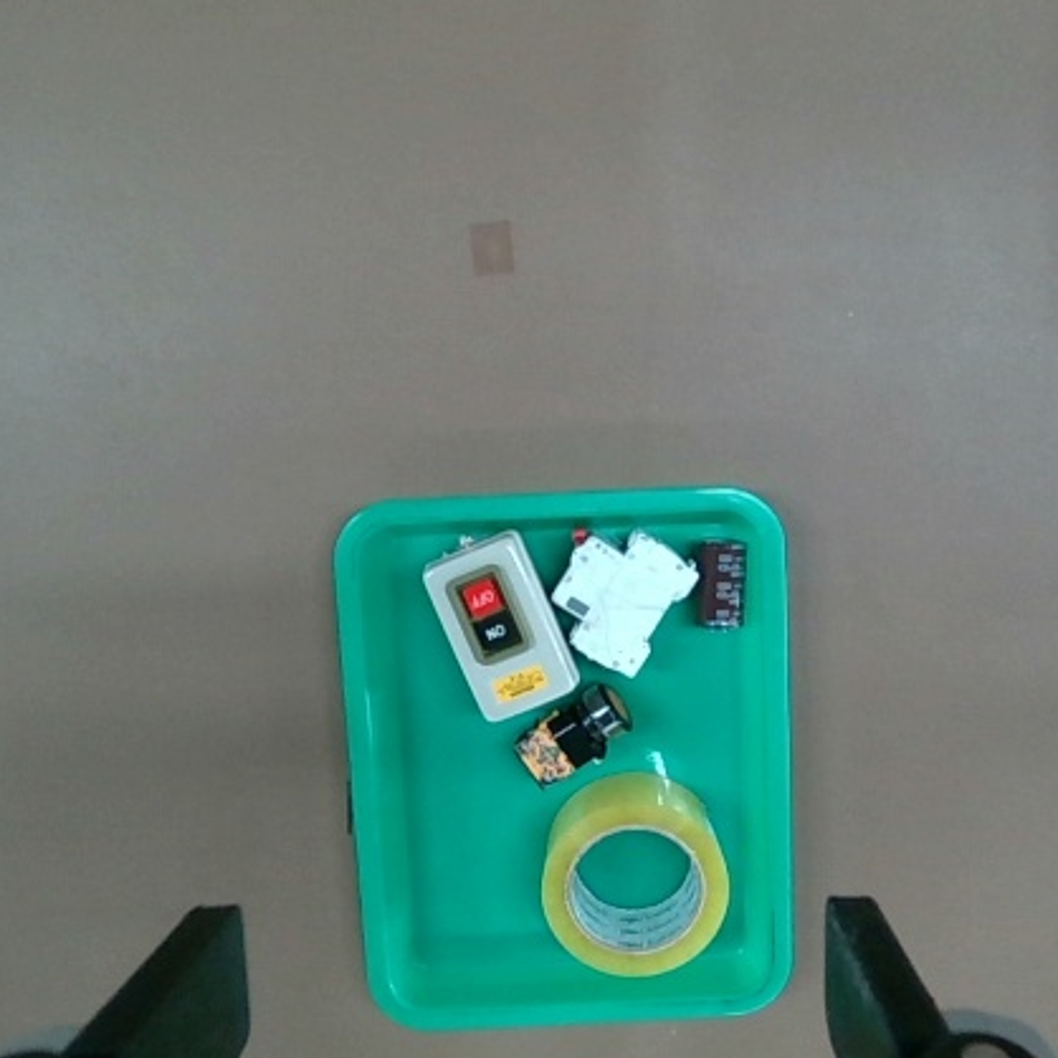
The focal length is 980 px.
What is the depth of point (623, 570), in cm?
56.6
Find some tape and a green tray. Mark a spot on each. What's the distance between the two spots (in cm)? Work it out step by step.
Tape: at (631, 942), depth ≈ 58.9 cm
Green tray: at (451, 818), depth ≈ 61.9 cm
Difference across the image ≈ 13.1 cm
Depth difference = 61.9 − 58.9 = 3.0 cm
Total distance = √(difference across the image² + depth difference²) = √(13.1² + 3.0²) = 13.4 cm
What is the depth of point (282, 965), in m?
0.634
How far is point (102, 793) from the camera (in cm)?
61.5
